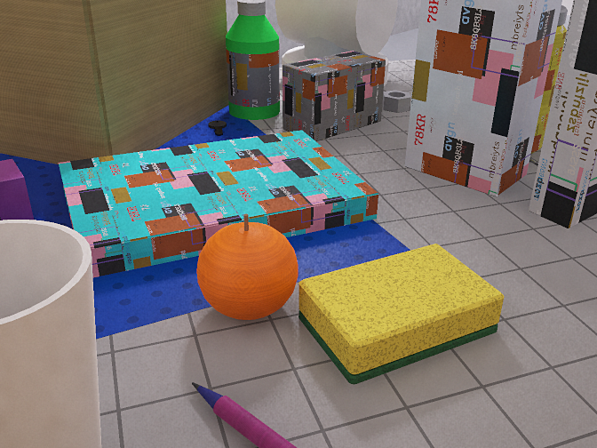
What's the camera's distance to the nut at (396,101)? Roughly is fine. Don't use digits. Twenty-eight inches.
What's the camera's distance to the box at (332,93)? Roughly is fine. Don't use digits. Twenty-five inches.
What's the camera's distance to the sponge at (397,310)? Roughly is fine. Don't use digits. Thirteen inches.
